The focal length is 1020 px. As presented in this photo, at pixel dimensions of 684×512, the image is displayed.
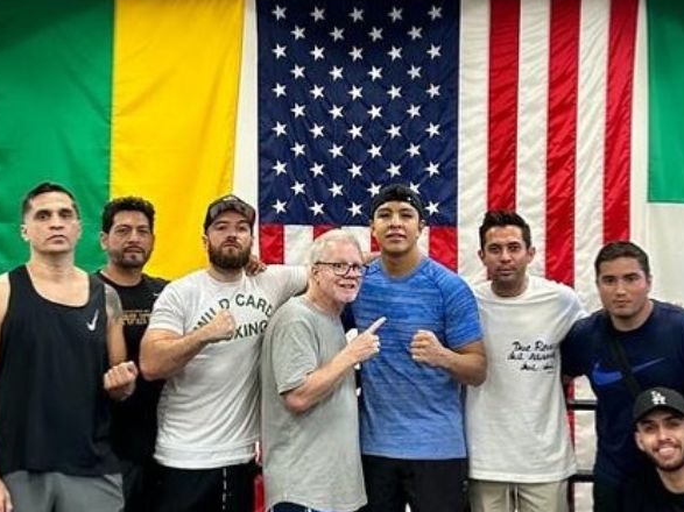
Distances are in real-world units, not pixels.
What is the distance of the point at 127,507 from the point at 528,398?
4.26ft

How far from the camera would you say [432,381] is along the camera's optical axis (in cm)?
306

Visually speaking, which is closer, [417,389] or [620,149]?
[417,389]

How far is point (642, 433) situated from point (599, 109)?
208cm

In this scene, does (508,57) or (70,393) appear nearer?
(70,393)

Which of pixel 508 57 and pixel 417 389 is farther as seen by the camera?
pixel 508 57

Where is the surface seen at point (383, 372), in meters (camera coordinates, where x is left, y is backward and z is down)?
(-0.13, -3.07, 0.35)

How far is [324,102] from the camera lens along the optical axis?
14.9 ft

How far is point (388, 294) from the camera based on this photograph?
122 inches

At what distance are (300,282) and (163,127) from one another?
161 cm

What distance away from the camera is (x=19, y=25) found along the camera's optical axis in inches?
181

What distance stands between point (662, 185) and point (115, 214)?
7.87 ft

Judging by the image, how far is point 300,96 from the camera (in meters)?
4.54

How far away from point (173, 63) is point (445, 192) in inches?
53.0

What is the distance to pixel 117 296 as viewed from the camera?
120 inches

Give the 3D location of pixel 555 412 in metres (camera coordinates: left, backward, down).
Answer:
(-0.67, -3.21, 0.49)

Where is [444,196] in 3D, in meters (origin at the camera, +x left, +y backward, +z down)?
(-0.45, -4.51, -0.27)

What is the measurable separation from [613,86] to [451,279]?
181cm

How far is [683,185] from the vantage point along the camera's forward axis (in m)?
4.45

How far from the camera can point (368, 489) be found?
3.07 metres

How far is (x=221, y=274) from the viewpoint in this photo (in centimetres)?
307
